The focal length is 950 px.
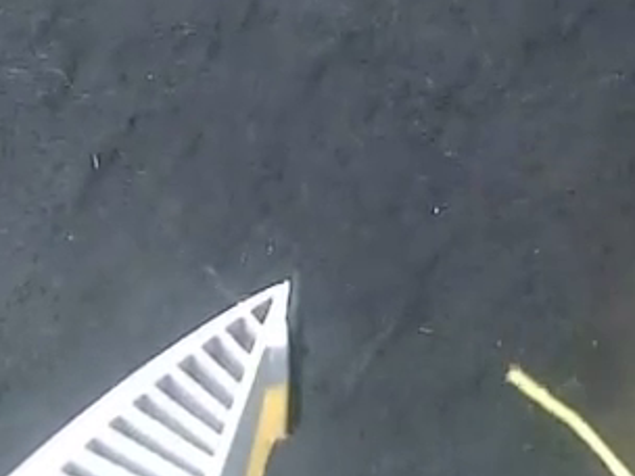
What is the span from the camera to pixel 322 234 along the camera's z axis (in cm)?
22.3

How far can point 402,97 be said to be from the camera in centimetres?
22.3

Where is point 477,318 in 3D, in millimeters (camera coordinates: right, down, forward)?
(36, 18, 213)

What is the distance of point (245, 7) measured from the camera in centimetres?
23.3

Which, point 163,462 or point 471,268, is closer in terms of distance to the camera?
point 163,462

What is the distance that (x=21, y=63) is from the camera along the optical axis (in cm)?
24.2

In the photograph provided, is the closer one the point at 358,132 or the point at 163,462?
the point at 163,462

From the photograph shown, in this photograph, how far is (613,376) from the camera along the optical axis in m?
0.207

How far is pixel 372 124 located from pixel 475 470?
8.2cm

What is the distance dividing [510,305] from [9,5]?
14.6 centimetres

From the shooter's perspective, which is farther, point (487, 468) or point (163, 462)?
point (487, 468)

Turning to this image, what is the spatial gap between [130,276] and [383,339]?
62 millimetres

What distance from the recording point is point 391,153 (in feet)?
0.729

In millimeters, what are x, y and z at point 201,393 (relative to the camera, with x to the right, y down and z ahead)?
(-13, 18, 112)

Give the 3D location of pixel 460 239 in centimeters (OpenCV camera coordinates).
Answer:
(3.3, 0.0, 21.7)

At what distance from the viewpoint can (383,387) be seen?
0.706 ft

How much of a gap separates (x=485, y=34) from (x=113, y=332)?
0.112m

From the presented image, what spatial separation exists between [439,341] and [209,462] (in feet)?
0.391

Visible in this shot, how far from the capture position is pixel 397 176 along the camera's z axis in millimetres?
221

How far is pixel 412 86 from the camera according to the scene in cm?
22.3

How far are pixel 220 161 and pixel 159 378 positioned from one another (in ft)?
0.397
